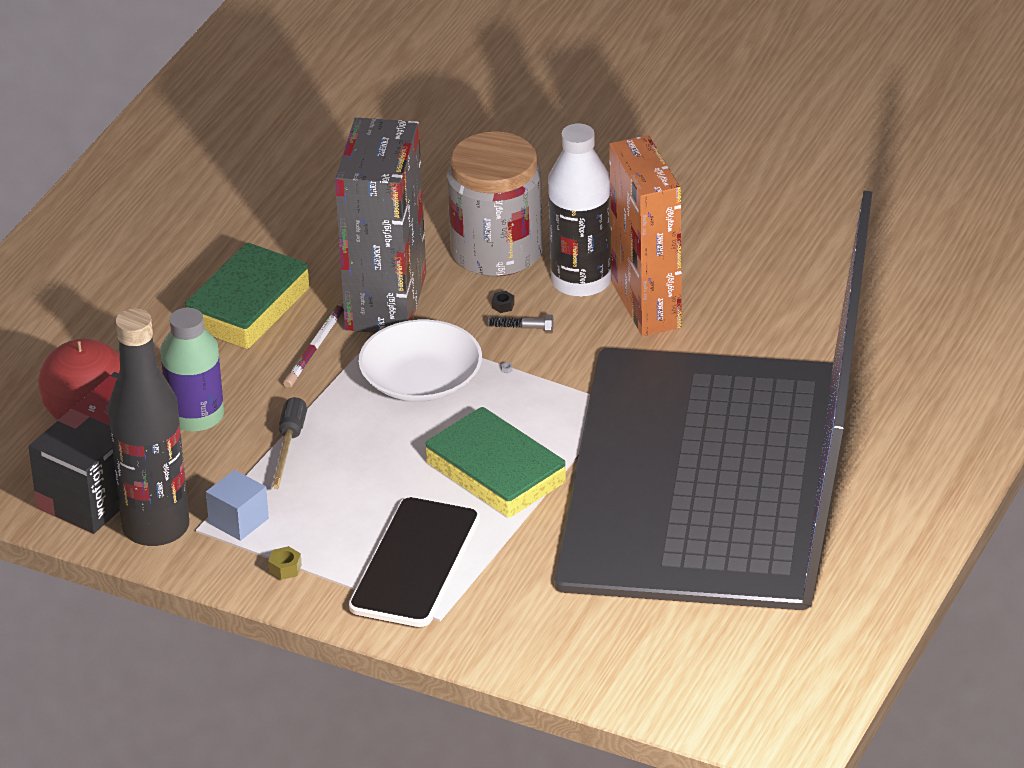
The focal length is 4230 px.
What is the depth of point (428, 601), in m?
3.637
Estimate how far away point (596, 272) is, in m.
3.961
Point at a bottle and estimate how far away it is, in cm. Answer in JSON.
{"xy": [146, 439], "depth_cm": 364.0}
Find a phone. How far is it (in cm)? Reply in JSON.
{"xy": [414, 562], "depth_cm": 367.6}
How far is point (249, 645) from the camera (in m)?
4.874
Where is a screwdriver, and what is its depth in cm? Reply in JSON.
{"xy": [289, 431], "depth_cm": 380.9}
